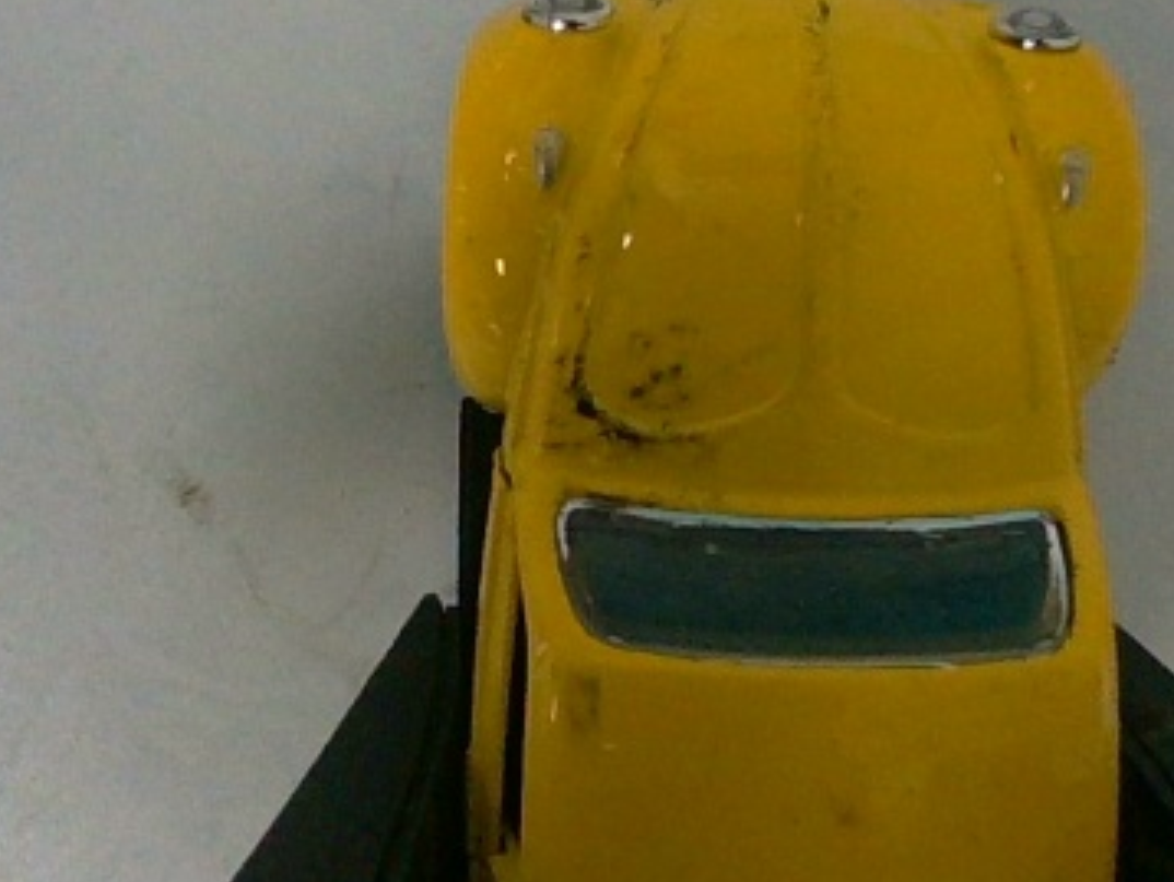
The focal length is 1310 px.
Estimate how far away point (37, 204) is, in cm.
10.2
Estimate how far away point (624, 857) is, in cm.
7.0
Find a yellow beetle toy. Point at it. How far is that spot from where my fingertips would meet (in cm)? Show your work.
Where the fingertips would meet: at (687, 620), depth ≈ 10.0 cm
Yellow beetle toy: at (798, 509), depth ≈ 7.7 cm
Forward = object depth - fingertip depth = 7.7 - 10.0 = -2.3 cm
Right of the fingertips ≈ 0.5 cm
Down from the fingertips ≈ -1.2 cm
Straight-line distance = √(forward² + right² + down²) = √((-2.3)² + 0.5² + (-1.2)²) = 2.6 cm
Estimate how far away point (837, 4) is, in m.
0.084
